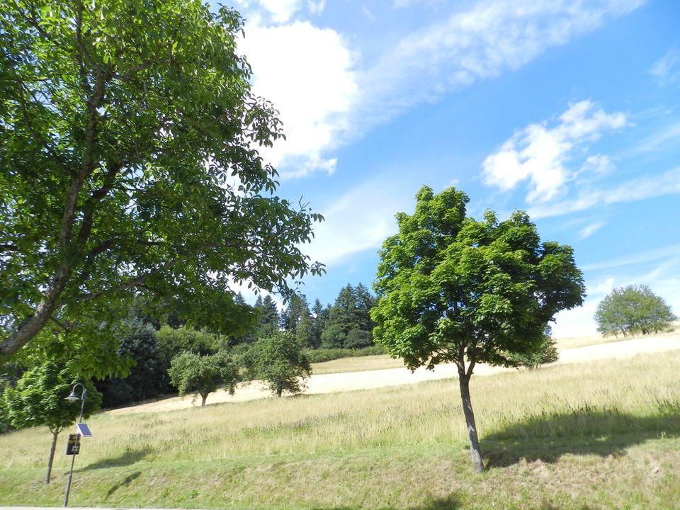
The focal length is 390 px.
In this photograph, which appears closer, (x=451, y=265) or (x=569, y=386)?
(x=451, y=265)

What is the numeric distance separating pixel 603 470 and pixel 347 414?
1389cm

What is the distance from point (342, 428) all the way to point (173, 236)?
14.0 m

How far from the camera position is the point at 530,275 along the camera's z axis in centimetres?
1109

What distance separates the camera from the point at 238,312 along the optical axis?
623 centimetres

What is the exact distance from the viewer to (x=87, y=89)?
16.5ft

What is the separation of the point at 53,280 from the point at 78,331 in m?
1.70

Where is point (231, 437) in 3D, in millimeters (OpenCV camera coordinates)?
(-5545, 9364, 20031)

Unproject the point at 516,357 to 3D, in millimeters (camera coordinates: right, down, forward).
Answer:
(14331, 8300, 31641)

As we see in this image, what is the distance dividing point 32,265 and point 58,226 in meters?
0.72

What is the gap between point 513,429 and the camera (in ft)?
43.6

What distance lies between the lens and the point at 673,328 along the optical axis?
2899 inches

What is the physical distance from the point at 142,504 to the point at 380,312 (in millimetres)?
10275

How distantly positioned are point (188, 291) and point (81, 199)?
2022mm

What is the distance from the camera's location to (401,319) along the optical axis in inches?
435

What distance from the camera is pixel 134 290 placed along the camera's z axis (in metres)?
6.11

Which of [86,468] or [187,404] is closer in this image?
[86,468]

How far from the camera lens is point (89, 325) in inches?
246

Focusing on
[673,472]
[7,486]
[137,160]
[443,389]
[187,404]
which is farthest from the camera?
[187,404]

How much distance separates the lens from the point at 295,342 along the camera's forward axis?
4388cm

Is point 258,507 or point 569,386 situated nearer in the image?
point 258,507

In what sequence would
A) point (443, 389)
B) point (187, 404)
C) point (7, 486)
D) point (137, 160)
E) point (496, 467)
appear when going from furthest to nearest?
point (187, 404)
point (443, 389)
point (7, 486)
point (496, 467)
point (137, 160)

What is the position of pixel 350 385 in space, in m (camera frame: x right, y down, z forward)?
(1.18, 14.98, 44.72)
